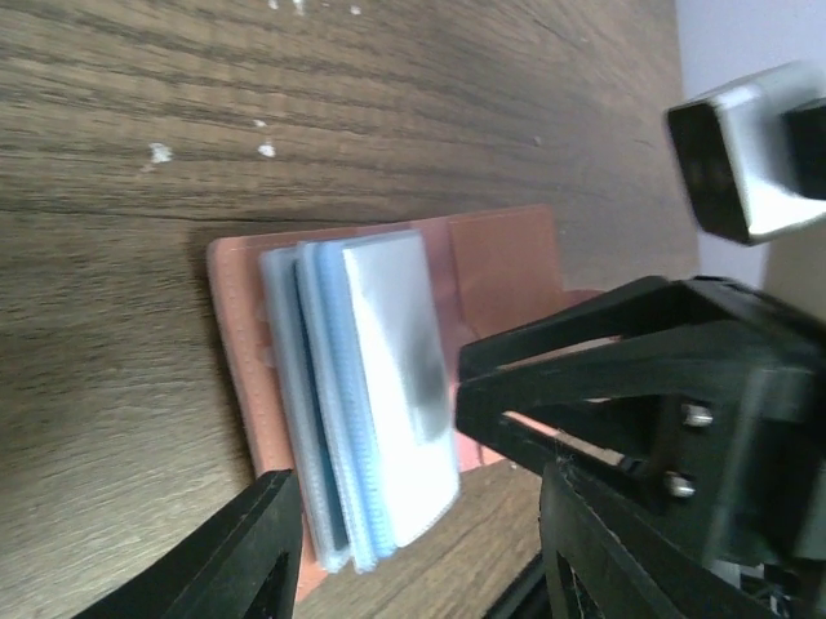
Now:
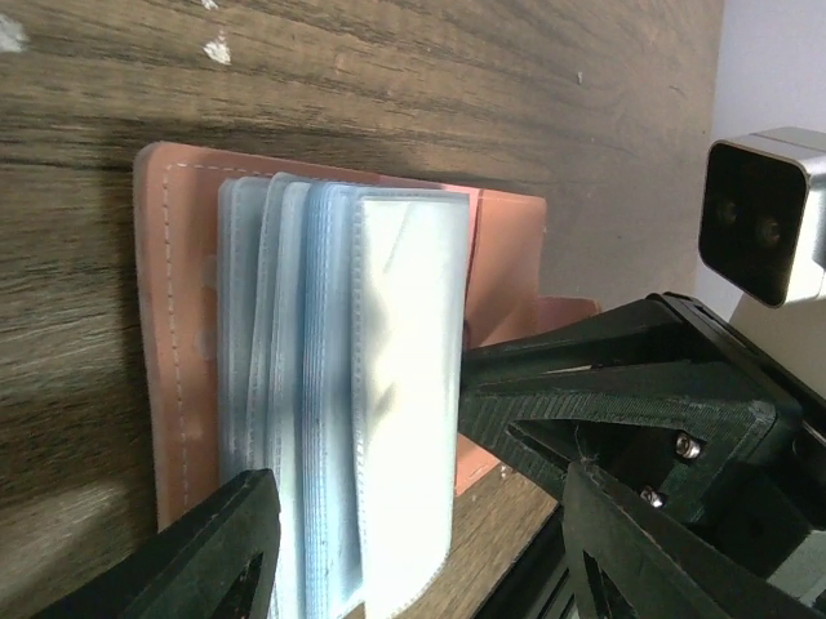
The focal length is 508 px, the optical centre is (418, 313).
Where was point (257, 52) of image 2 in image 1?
[289, 148]
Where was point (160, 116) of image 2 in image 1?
[236, 189]
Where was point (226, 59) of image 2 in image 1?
[272, 154]
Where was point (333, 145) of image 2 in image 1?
[342, 201]
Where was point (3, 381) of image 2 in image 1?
[159, 339]
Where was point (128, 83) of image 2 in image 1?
[219, 172]
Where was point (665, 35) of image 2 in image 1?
[620, 100]
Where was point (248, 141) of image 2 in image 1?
[287, 201]
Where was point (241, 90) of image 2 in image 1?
[281, 171]
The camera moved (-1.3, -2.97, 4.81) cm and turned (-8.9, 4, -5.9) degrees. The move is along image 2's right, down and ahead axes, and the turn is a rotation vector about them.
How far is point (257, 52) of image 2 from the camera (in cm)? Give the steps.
Same point in image 1: (289, 148)
Lens distortion: small
Without the rotation = (289, 148) rotated by (8.9, -4, 5.9) degrees = (264, 35)
Parallax in y = 35 - 52 = -17 px
Pixels from centre = 35 - 313 = -278 px
Depth = (focal length * move down - pixels from centre * move ahead) / parallax = (508 * (-2.97) - (-278) * 4.81) / (-17) = (-1508.76 - (-1337.18)) / (-17) = -171.58 / (-17) = 10.1 cm
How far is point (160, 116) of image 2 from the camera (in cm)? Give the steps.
Same point in image 1: (236, 189)
Lens distortion: small
Without the rotation = (236, 189) rotated by (8.9, -4, 5.9) degrees = (203, 74)
Parallax in x = 203 - 160 = 43 px
Pixels from centre = 203 - 418 = -215 px
Depth = (focal length * move right - pixels from centre * move ahead) / parallax = (508 * (-1.3) - (-215) * 4.81) / 43 = (-660.4 - (-1034.15)) / 43 = 373.75 / 43 = 8.7 cm
